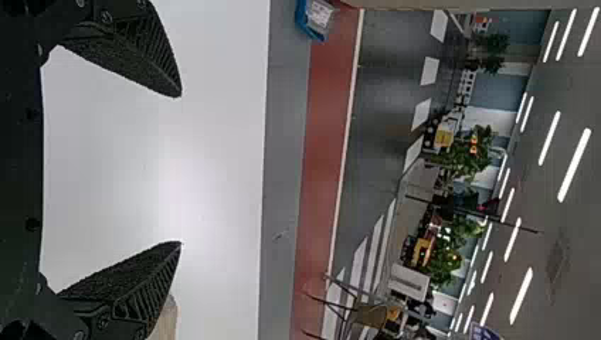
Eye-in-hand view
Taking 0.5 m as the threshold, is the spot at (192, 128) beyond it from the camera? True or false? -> false
